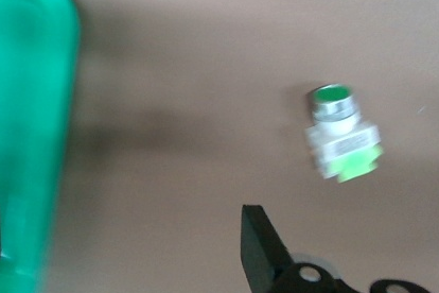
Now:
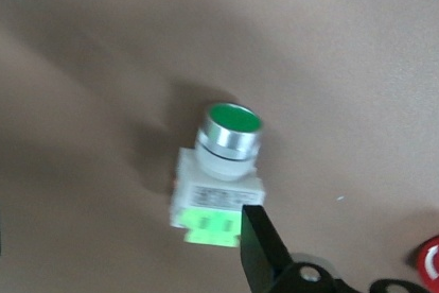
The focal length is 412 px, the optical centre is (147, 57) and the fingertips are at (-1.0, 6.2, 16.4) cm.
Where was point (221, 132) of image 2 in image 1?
[326, 106]
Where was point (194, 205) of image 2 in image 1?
[336, 156]
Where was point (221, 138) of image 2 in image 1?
[329, 110]
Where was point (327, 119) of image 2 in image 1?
[386, 65]
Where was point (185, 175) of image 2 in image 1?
[318, 142]
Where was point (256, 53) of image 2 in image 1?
[323, 50]
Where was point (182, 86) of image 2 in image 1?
[288, 91]
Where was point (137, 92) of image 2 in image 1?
[263, 108]
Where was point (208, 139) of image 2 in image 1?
[321, 115]
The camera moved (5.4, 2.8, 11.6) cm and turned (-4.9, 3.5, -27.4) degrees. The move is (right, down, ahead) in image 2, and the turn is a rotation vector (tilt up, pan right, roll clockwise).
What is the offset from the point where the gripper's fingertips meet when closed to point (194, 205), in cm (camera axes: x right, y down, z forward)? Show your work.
In image 1: (336, 156)
Lens distortion: small
Without the rotation = (336, 156) rotated by (4.9, -3.5, 27.4) degrees = (248, 185)
Disparity in x = 248 - 194 = 54 px
Pixels from centre = 248 - 147 = 101 px
Depth = (focal length * move right - pixels from centre * move ahead) / disparity = (412 * 5.4 - 101 * 11.6) / 54 = (2224.8 - 1171.6) / 54 = 1053.2 / 54 = 19.5 cm
Right of the camera = (x - centre x) * depth / focal length = (194 - 147) * 19.5 / 412 = 2.2 cm
Down from the camera = (y - centre y) * depth / focal length = (205 - 57) * 19.5 / 412 = 7.0 cm
Offset = (right, down, depth) - fingertips = (2.2, 7.0, 19.5) - (-1.0, 6.2, 16.4) = (3.2, 0.8, 3.1) cm
Would closing now pinch that exact spot? no
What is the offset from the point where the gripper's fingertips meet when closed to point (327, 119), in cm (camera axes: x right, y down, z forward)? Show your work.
In image 1: (386, 65)
Lens distortion: small, but the shift is too small to rely on once the turn is undone
Estimated depth ≈ 21.4 cm
Right of the camera = (x - centre x) * depth / focal length = (327 - 147) * 21.4 / 412 = 9.3 cm
Down from the camera = (y - centre y) * depth / focal length = (119 - 57) * 21.4 / 412 = 3.2 cm
Offset = (right, down, depth) - fingertips = (9.3, 3.2, 21.4) - (-1.0, 6.2, 16.4) = (10.3, -3.0, 5.0) cm
Would closing now pinch that exact spot? no
